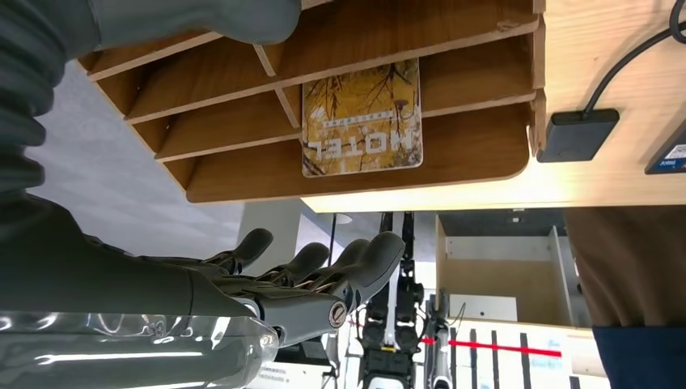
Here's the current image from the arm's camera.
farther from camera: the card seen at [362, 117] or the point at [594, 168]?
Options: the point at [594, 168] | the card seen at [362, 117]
the point at [594, 168]
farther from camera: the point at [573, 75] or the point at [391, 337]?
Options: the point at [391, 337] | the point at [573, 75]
the point at [391, 337]
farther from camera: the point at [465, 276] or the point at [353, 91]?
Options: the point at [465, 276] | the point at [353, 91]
the point at [465, 276]
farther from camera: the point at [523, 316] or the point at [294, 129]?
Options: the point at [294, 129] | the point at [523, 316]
the point at [523, 316]
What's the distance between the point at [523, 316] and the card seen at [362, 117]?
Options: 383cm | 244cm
244cm
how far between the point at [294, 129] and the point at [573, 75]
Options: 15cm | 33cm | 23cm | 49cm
23cm
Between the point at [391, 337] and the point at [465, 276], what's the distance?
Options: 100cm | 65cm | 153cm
100cm
